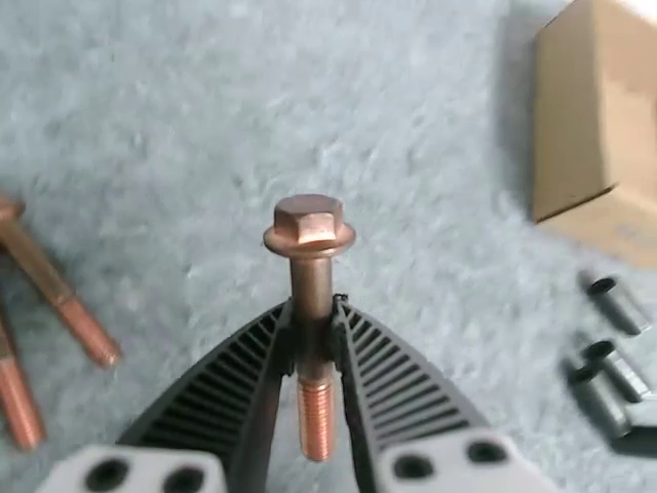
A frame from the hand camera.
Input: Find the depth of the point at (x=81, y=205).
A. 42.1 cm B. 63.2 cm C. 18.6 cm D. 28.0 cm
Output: C
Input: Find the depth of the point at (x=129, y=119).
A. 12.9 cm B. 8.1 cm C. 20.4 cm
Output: C
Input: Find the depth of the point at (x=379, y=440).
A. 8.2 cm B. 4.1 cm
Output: A
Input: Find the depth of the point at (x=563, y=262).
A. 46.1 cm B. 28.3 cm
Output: B
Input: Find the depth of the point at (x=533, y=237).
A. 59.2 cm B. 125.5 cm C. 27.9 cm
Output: C
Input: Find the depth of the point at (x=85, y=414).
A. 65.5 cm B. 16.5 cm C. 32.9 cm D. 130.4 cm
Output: B
